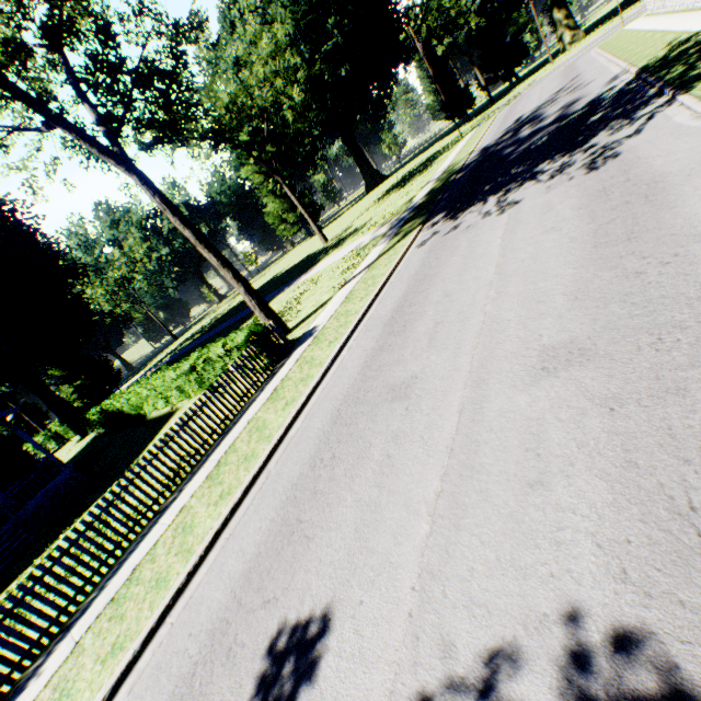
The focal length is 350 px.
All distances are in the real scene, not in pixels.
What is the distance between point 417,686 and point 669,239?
6748 millimetres

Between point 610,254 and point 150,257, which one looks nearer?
point 610,254

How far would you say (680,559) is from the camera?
2576 mm

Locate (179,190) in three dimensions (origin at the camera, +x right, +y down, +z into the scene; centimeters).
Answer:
(-3607, -3376, 7375)

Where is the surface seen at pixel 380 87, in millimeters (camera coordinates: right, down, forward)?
(5586, -48852, 65000)

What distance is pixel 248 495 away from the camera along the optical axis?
702cm

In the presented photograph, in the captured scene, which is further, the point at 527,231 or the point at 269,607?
the point at 527,231

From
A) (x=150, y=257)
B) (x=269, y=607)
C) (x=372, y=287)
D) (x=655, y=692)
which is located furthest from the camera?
(x=150, y=257)

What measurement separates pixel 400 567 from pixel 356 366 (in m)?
5.29

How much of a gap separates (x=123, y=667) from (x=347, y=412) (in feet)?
16.8

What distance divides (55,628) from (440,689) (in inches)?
354

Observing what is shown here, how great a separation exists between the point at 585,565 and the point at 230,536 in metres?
5.54

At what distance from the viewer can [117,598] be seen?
6.69m

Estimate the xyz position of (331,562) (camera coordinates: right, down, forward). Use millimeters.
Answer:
(-245, 2705, 4473)

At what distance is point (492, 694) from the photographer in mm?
2617

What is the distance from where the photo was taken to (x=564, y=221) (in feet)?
26.3

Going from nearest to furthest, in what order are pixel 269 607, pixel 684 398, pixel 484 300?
pixel 684 398
pixel 269 607
pixel 484 300

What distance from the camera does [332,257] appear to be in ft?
89.0

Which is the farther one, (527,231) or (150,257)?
(150,257)

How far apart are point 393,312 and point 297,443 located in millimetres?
4674

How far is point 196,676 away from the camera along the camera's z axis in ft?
14.3

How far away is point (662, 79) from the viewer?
11812mm

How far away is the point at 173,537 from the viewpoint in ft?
23.8
